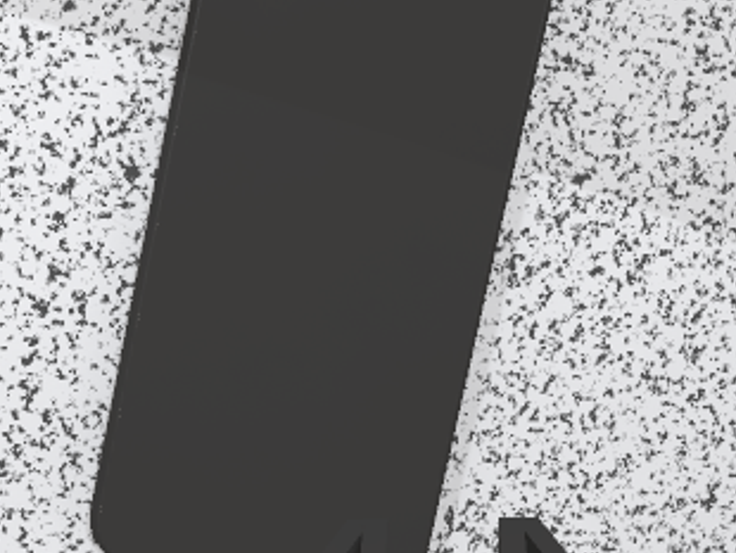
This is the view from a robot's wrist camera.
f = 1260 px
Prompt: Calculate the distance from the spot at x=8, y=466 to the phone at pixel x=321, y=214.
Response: roughly 8.8 cm

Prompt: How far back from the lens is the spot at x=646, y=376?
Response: roughly 30.8 cm

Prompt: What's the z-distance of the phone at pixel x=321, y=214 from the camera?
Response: roughly 27.7 cm

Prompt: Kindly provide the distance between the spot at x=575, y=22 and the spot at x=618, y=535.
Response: roughly 12.7 cm

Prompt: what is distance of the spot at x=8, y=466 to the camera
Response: roughly 28.7 cm

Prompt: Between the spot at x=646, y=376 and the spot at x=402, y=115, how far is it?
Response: roughly 9.1 cm

